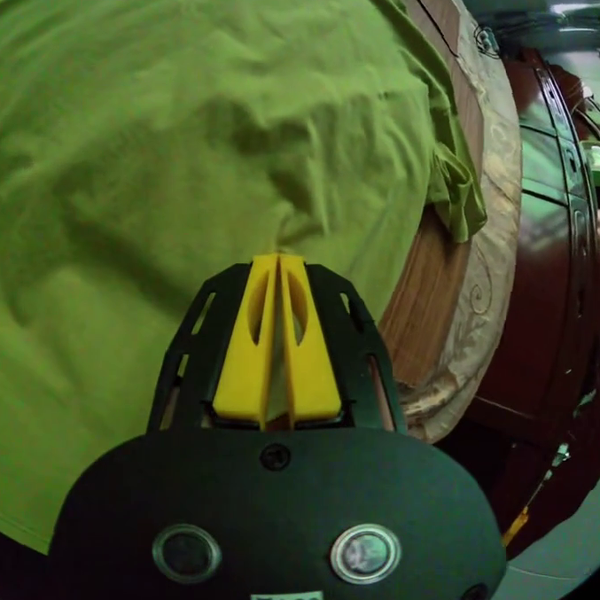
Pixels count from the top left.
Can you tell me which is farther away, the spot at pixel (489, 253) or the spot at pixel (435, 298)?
The spot at pixel (489, 253) is deeper.
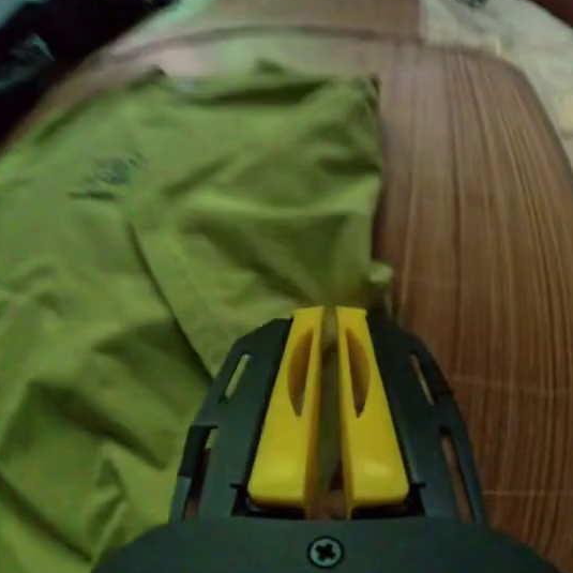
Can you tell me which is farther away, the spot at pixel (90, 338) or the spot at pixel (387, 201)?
The spot at pixel (387, 201) is deeper.
